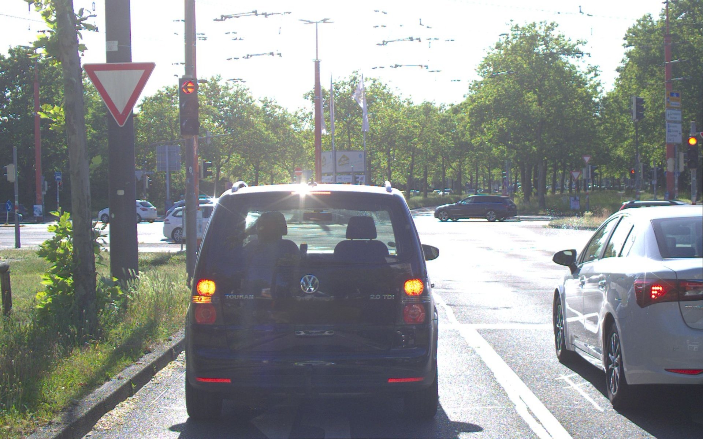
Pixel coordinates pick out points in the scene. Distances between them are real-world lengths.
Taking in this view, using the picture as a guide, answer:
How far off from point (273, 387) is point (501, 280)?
16837mm

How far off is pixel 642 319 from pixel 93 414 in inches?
147

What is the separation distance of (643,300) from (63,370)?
158 inches

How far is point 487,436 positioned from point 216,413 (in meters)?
1.82

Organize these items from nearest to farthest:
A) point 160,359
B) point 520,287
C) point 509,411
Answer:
1. point 509,411
2. point 160,359
3. point 520,287

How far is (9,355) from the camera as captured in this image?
9.99 m

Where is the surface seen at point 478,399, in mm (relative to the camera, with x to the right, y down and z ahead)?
(1000, 1422, 9723)

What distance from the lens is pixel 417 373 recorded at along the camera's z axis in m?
8.00

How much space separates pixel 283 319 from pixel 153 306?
6424mm

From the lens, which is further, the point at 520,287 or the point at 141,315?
the point at 520,287

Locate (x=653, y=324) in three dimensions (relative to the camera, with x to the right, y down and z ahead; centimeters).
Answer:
(202, 72, 836)

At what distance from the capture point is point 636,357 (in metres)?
8.62

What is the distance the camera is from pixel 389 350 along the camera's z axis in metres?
7.96

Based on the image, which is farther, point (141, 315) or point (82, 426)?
point (141, 315)

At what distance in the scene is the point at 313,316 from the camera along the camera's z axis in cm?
800

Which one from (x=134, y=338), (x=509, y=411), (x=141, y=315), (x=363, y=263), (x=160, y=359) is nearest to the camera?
(x=363, y=263)

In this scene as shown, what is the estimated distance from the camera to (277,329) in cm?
800

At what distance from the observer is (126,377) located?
976 cm

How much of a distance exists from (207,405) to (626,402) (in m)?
2.94

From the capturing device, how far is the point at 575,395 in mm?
9860

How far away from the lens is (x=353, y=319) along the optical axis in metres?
8.07

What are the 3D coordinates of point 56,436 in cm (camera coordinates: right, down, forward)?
(-173, 131, 743)

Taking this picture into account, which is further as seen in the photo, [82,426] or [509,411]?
[509,411]
